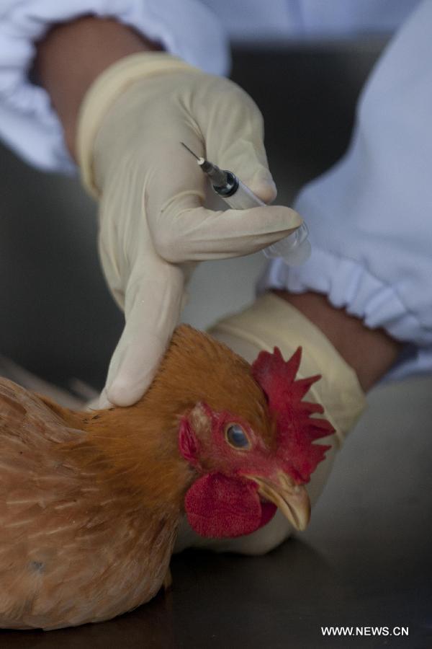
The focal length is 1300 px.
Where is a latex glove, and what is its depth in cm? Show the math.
Location: (167, 194)
Opposite edges: (132, 402), (181, 61)
Size in the image = √((181 − 132)² + (402 − 61)²) = 345 px
Physical size ≈ 17.7 cm
Distance from the camera = focal length × physical size / size in the image = 1300 × 17.7 / 345 = 66.7 cm
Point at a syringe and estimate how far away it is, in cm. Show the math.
Location: (249, 200)
Opposite edges: (181, 142), (305, 260)
Size in the image = √((305 − 181)² + (260 − 142)²) = 171 px
Physical size ≈ 8.1 cm
Distance from the camera = focal length × physical size / size in the image = 1300 × 8.1 / 171 = 61.6 cm
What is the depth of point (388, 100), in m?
0.80
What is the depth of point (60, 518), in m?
0.59
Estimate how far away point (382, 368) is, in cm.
81.8
